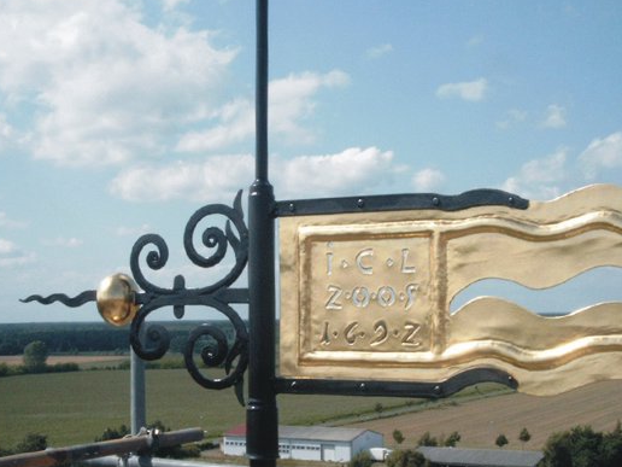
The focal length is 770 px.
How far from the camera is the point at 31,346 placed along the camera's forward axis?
3405 centimetres

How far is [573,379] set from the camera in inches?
69.2

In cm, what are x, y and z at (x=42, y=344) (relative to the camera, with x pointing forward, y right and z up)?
(3527, -1212, -502)

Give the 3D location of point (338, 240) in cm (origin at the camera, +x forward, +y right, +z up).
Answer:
(205, 7, -2)

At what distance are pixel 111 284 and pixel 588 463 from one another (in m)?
24.6

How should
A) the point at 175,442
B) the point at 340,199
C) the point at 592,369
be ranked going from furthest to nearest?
the point at 175,442, the point at 340,199, the point at 592,369

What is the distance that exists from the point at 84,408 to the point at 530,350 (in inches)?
1014

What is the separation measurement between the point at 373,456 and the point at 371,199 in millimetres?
24084

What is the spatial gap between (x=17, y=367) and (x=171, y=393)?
1151 cm

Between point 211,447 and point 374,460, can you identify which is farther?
point 374,460

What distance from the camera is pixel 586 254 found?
1796mm

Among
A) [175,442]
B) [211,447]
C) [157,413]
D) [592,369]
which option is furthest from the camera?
[157,413]

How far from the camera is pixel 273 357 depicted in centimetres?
211

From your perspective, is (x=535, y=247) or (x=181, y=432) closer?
(x=535, y=247)

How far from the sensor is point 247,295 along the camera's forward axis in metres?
2.21

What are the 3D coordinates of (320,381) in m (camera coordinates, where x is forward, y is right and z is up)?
(2.02, 0.02, -0.39)

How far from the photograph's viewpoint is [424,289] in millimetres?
1935

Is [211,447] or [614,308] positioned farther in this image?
[211,447]

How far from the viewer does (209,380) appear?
2334 mm

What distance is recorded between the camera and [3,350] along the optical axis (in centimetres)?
3158

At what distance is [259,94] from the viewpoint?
216cm

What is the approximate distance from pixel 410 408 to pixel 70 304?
34544 mm

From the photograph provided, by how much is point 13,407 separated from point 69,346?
14572 mm
